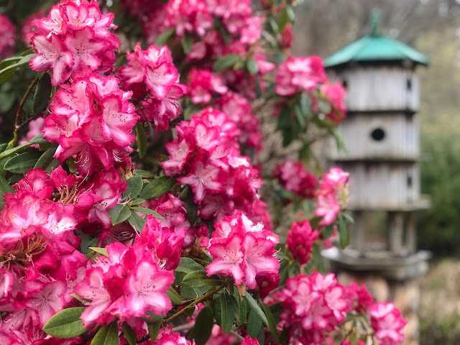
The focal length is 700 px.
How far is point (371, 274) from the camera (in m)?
2.92
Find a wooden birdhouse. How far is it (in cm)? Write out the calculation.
Location: (381, 149)
Edge pixels: (374, 26), (387, 267)
Size in pixels = sqrt((387 - 374)^2 + (267 - 26)^2) = 241 px
Real size: about 99.9 cm
Depth = focal length * real size / size in pixels = 700 * 99.9 / 241 = 290.2 cm
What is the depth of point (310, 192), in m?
2.28
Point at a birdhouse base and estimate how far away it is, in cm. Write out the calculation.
Location: (379, 263)
Edge pixels: (323, 256), (428, 267)
Size in pixels = sqrt((428 - 323)^2 + (267 - 256)^2) = 106 px
Real size: about 44.1 cm
Depth = focal length * real size / size in pixels = 700 * 44.1 / 106 = 291.2 cm
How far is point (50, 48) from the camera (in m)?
1.56
